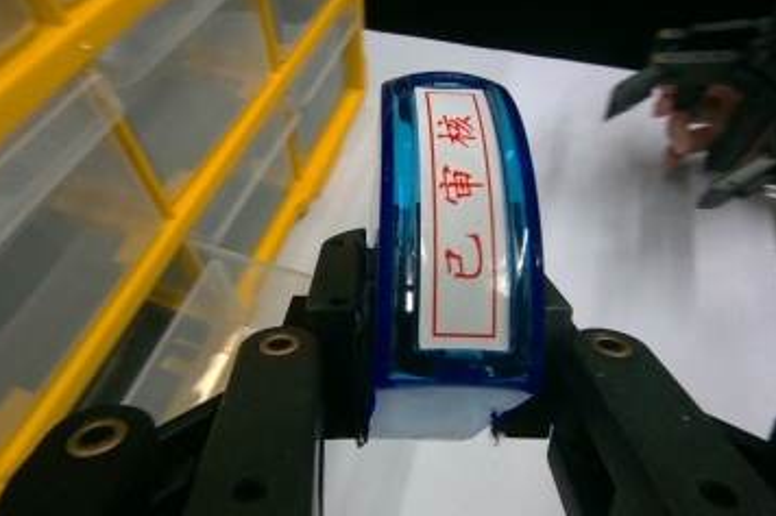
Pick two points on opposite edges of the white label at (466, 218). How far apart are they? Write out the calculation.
Physical span ~ 1.3 cm
Endpoints: (422, 219), (505, 218)
Span in the image = sqrt((505 - 422)**2 + (219 - 218)**2) = 83 px
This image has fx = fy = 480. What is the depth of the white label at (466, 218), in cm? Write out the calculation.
Distance = focal length * physical span / span in the image = 480 * 1.3 / 83 = 7.5 cm
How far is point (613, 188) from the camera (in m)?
0.391
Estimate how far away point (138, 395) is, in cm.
19.8
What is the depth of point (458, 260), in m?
0.072
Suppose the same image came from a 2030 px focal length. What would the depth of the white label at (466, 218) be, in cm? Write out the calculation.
Distance = focal length * physical span / span in the image = 2030 * 1.3 / 83 = 31.8 cm
